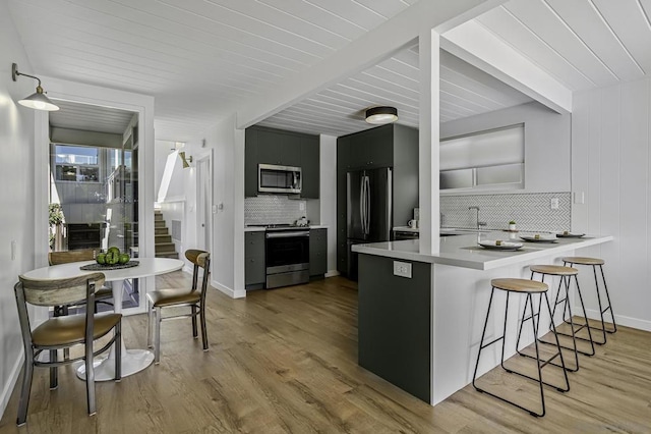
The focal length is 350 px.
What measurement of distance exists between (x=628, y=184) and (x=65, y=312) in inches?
207

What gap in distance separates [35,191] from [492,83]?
4.65m

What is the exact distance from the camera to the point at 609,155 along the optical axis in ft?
11.6

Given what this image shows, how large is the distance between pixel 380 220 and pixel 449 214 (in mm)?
984

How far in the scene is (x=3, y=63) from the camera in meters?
2.16

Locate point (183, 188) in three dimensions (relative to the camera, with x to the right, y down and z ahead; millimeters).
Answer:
(-3149, -621, 7668)

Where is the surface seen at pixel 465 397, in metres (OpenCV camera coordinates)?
(0.87, 1.13, 2.16)

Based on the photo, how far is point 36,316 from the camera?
3.43 m

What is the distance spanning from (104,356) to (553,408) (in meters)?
3.22

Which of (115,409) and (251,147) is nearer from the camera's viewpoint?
(115,409)

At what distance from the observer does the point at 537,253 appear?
2248mm

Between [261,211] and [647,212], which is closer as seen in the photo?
[647,212]

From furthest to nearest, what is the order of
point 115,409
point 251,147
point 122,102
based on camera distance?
point 251,147, point 122,102, point 115,409

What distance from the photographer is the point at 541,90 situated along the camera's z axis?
10.6 ft

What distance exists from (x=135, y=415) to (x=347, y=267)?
411 cm

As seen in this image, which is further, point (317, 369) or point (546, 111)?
point (546, 111)

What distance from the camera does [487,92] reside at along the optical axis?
12.4 feet

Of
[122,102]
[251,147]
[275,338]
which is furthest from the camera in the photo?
[251,147]

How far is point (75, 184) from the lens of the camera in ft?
12.1

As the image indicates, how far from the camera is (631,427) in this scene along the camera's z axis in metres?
1.87

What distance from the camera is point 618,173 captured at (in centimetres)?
348

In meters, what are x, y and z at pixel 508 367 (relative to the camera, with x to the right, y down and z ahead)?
(1.37, 1.12, 2.59)

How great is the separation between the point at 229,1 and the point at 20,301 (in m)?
2.13
